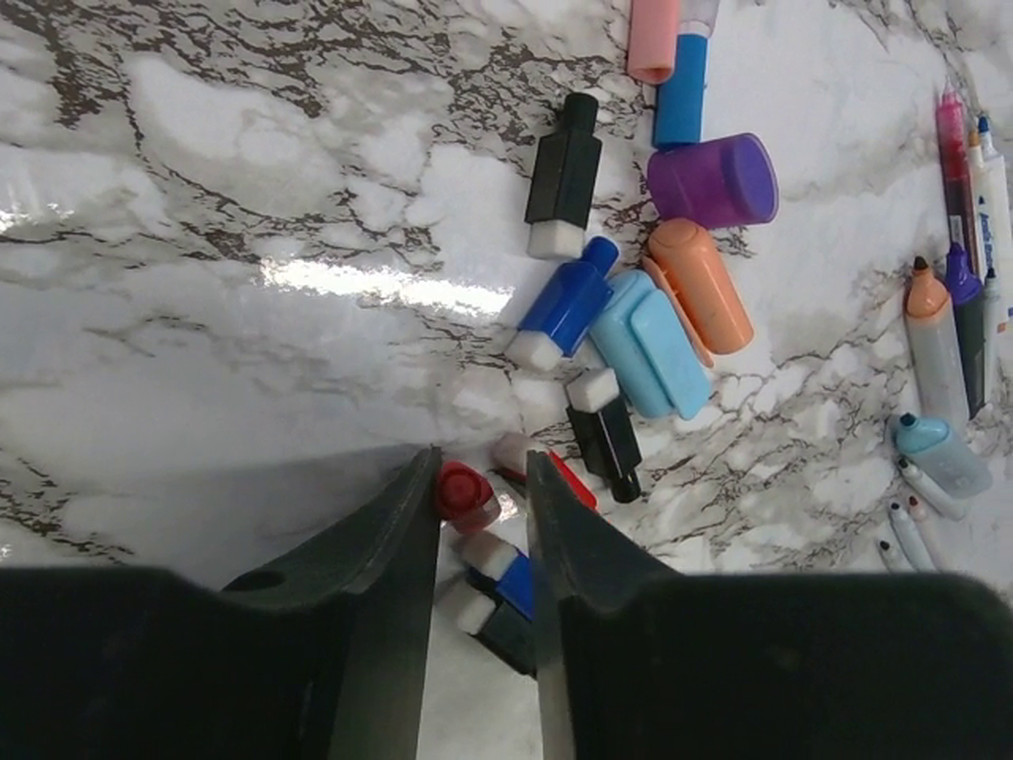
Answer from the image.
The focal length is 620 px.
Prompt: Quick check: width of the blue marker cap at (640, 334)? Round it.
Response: 2 cm

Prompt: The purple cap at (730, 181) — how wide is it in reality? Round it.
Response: 2 cm

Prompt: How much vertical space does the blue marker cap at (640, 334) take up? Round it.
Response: 2 cm

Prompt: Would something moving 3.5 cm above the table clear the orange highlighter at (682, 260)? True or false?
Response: True

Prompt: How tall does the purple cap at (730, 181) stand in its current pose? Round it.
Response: 3 cm

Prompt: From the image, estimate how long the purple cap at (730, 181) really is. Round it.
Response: 3 cm

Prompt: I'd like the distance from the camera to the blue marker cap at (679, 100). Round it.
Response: 17 cm

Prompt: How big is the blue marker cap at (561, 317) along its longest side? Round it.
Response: 4 cm

